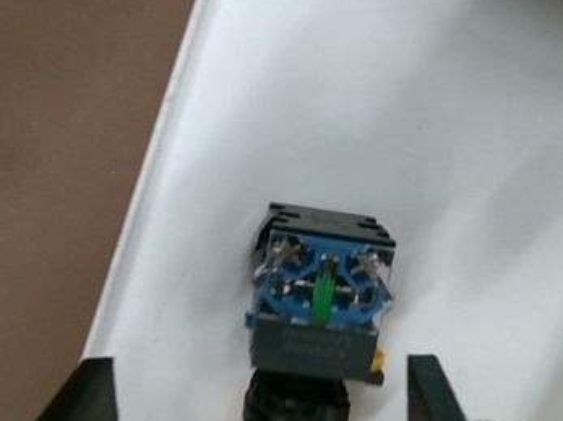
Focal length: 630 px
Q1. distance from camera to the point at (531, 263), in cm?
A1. I'd estimate 20.1 centimetres.

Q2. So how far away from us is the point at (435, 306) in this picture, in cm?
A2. I'd estimate 20.6 centimetres.

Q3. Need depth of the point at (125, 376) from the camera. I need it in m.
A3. Roughly 0.196 metres from the viewpoint.

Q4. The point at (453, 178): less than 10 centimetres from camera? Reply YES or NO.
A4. NO

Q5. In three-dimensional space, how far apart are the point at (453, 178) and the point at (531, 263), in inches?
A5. roughly 1.5 inches

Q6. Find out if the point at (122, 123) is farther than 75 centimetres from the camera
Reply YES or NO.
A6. NO

